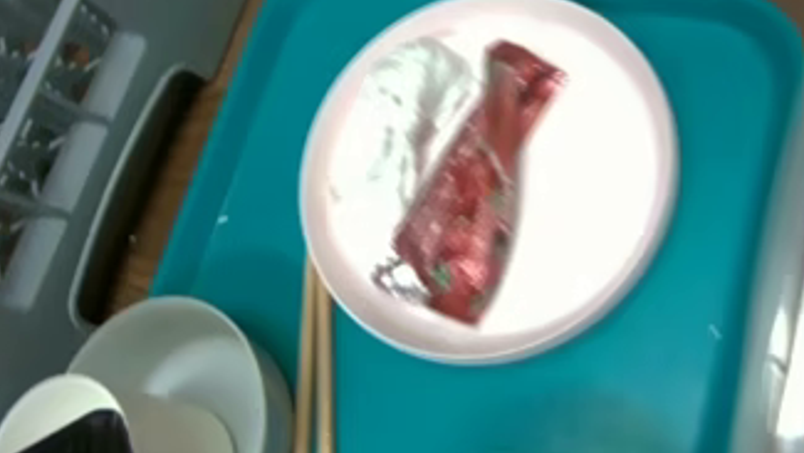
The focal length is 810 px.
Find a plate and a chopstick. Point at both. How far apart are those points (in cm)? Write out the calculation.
Plate: at (597, 167), depth ≈ 37.5 cm
Chopstick: at (317, 387), depth ≈ 39.0 cm
Gap in the image plane ≈ 17.1 cm
Depth gap = 39.0 − 37.5 = 1.5 cm
Distance = √(gap in the image plane² + depth gap²) = √(17.1² + 1.5²) = 17.2 cm
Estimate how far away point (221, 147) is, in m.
0.45
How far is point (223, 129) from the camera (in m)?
0.45
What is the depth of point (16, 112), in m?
0.38
